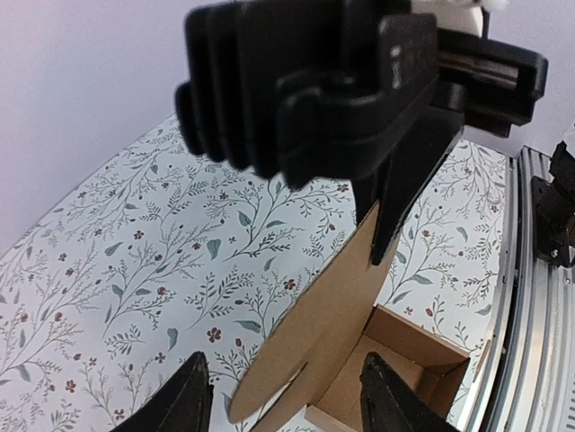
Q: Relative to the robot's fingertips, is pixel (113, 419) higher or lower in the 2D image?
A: In the 2D image, pixel (113, 419) appears lower than the robot's fingertips.
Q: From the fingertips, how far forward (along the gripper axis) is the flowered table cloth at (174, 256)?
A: Still 0.266 m.
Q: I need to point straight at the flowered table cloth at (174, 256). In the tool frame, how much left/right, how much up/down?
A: It's 0.149 m to the left and 0.132 m down in the gripper's frame.
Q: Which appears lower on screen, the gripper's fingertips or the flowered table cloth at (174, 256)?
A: The gripper's fingertips are lower in the 2D image.
